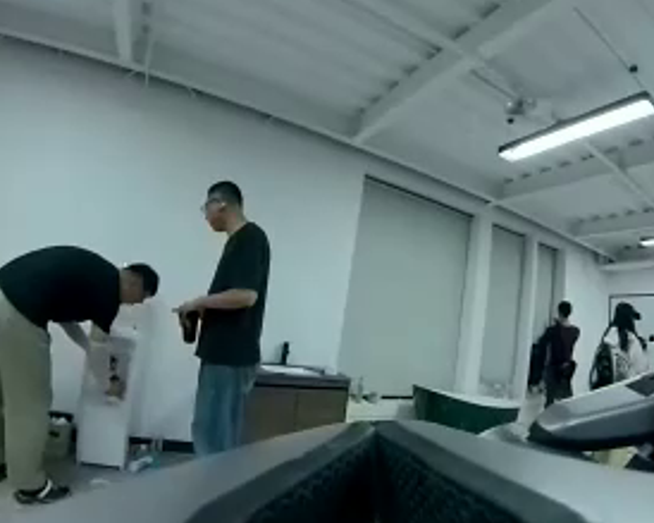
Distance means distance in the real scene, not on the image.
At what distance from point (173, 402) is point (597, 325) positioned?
6323mm

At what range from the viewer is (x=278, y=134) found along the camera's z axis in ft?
10.635

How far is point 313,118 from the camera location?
10.384ft

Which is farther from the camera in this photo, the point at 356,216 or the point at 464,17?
the point at 356,216

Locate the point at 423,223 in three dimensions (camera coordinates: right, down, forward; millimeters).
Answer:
(1114, -443, 4033)

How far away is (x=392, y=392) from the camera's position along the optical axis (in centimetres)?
371.1

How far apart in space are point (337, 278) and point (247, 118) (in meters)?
1.702

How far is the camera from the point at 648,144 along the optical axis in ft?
8.080

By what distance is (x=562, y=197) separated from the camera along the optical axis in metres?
4.037

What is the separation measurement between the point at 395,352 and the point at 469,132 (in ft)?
7.852

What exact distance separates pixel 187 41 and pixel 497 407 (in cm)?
425.5

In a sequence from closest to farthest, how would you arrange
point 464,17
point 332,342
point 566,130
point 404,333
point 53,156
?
point 464,17 → point 566,130 → point 53,156 → point 332,342 → point 404,333

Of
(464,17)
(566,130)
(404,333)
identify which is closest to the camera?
(464,17)

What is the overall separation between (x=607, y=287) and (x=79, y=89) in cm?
761.1

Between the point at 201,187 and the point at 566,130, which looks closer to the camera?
the point at 566,130

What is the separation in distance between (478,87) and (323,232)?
185.8cm

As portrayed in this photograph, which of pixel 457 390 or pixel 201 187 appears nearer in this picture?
pixel 201 187

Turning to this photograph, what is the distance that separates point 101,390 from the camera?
81.47 inches

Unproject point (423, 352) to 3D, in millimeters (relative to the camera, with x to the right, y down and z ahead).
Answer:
(1084, 1043, 3926)

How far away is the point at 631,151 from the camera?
2.623 m

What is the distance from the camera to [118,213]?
265.9cm

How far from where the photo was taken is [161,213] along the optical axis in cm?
279.7

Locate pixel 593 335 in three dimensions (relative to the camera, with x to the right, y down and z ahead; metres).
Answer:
(4.447, 1.302, 5.054)
